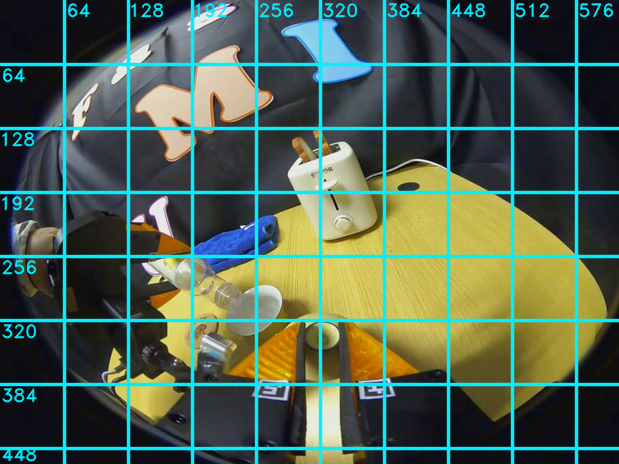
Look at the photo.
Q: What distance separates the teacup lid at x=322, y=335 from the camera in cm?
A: 12.6 centimetres
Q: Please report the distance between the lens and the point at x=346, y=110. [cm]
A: 47.3 centimetres
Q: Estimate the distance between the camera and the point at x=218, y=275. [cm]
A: 47.8 centimetres
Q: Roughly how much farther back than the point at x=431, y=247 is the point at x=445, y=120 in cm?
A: 15.8 centimetres
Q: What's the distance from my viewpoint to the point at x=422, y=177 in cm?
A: 48.0 centimetres
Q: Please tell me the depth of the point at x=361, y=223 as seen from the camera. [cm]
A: 36.3 centimetres
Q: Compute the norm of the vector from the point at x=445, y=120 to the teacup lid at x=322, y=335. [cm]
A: 68.3 centimetres
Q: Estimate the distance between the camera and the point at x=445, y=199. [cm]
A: 36.0 centimetres
